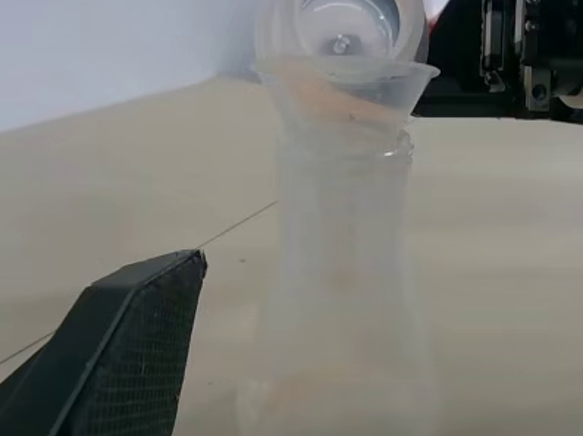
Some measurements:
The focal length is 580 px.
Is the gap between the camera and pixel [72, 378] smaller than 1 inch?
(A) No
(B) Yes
(A)
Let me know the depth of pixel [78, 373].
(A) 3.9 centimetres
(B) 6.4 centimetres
(B)
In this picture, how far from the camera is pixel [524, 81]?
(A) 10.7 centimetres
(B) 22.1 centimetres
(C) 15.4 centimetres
(B)
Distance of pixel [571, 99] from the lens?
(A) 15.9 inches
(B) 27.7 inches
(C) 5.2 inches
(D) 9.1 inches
(D)
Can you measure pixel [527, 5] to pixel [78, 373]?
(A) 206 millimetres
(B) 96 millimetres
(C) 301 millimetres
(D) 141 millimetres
(A)
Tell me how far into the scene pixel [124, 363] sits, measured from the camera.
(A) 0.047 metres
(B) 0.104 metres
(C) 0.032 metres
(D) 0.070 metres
(D)
